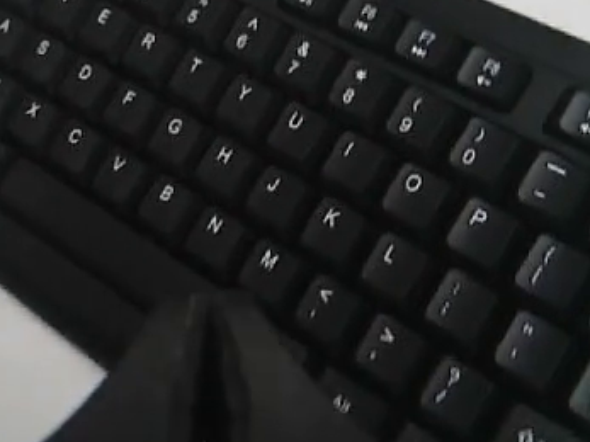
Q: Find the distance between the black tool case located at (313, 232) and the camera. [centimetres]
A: no black tool case in this image
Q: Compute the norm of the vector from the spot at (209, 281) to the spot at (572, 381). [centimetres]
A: 9.7
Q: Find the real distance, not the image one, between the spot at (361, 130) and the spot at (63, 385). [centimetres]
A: 12.3
